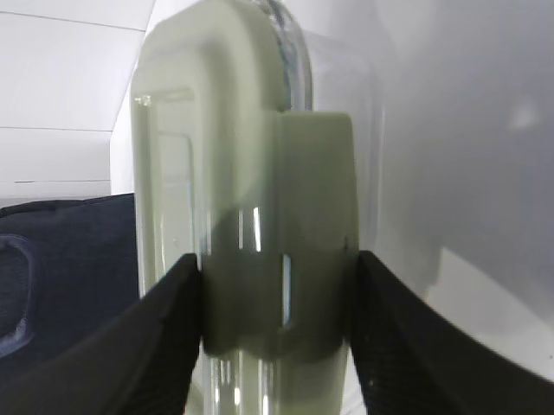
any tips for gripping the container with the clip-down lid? Grip gently and keep it level.
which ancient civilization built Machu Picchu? The Inca built Machu Picchu in the 15th century.
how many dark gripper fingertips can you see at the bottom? Two.
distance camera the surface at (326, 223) Close to 9.9 centimetres.
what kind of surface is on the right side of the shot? It's a plain, smooth, pale grey or white surface.
